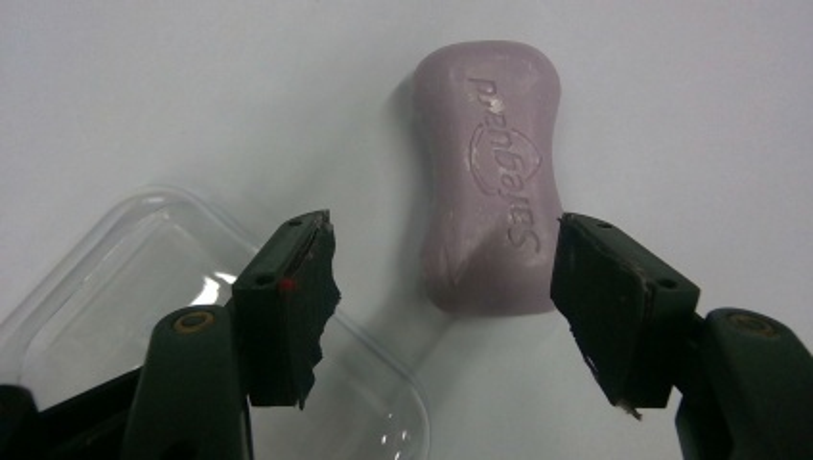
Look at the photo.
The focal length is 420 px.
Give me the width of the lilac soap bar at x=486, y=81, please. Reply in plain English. Width-wise, the lilac soap bar at x=486, y=81 comes in at 3.7 cm.
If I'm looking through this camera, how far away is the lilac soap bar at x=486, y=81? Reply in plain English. In camera coordinates, the lilac soap bar at x=486, y=81 has a depth of 13.4 cm.
